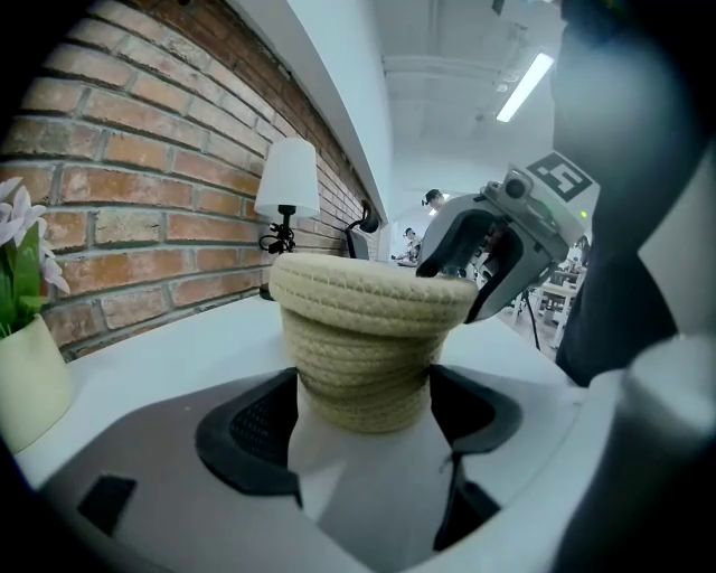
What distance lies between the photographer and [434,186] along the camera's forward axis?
255.7 cm

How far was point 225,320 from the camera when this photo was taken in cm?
25.2

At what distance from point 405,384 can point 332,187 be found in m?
0.935

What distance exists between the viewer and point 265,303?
0.351 metres

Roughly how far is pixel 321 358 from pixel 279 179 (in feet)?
1.239

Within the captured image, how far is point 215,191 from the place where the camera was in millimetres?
258

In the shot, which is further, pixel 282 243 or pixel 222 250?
pixel 282 243

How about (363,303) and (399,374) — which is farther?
(399,374)

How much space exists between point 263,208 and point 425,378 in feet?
1.368

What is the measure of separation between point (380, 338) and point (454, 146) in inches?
142.97

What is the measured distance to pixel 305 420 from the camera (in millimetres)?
109

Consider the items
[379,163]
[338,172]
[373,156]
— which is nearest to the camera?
[338,172]

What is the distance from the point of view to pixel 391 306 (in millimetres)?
68

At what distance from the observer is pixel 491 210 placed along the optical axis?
126mm

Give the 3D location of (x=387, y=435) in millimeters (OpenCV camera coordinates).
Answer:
(20, 112, 100)

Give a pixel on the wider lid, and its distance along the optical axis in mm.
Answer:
(375, 294), 68 mm

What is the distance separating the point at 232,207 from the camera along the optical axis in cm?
30.8

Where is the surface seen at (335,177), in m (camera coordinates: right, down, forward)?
(-0.138, -0.585, 0.816)
